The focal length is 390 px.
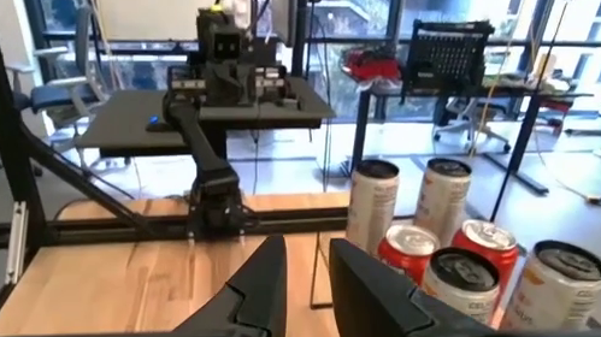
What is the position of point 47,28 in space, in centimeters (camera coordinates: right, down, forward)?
(-224.4, -124.4, 335.8)

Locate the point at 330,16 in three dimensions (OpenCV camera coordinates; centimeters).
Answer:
(28.1, -144.5, 376.9)

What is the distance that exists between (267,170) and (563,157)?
2.783 m

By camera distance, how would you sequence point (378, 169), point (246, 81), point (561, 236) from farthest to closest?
point (561, 236) → point (246, 81) → point (378, 169)

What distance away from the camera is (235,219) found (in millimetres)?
854

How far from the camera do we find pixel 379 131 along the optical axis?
13.484 ft

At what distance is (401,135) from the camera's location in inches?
160.24

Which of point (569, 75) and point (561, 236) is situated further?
point (569, 75)

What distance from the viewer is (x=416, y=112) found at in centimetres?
427.7

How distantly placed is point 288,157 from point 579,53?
143.96 inches

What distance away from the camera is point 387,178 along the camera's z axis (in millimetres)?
467

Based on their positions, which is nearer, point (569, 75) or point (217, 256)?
point (217, 256)

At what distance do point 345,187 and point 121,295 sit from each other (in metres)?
2.423

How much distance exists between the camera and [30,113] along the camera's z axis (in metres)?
3.036

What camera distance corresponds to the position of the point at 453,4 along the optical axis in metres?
3.948

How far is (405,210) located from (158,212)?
6.820 feet

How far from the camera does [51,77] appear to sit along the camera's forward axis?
3.248 metres

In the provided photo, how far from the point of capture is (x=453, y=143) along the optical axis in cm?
391.3

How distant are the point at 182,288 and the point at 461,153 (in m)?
3.476

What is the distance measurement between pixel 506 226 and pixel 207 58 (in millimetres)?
2531

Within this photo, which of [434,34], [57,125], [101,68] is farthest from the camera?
[101,68]

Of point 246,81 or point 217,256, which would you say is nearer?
point 246,81

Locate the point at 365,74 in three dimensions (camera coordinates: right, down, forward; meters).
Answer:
(0.444, -0.649, 2.735)
